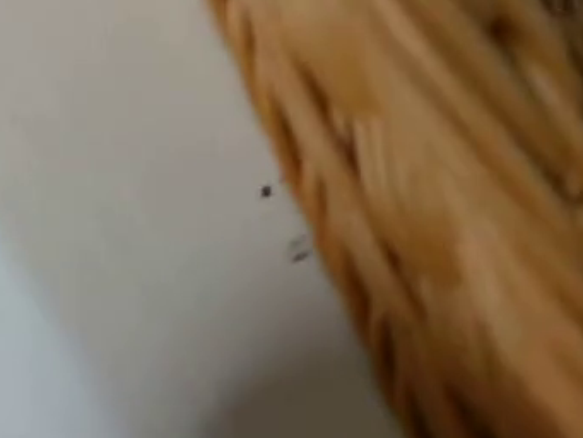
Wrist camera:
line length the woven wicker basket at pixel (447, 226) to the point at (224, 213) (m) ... 0.05
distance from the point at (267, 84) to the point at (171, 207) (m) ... 0.02
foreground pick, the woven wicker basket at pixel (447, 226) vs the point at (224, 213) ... woven wicker basket at pixel (447, 226)
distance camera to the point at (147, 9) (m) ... 0.15
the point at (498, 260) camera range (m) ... 0.11
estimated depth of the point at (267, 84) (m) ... 0.14
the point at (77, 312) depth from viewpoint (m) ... 0.14
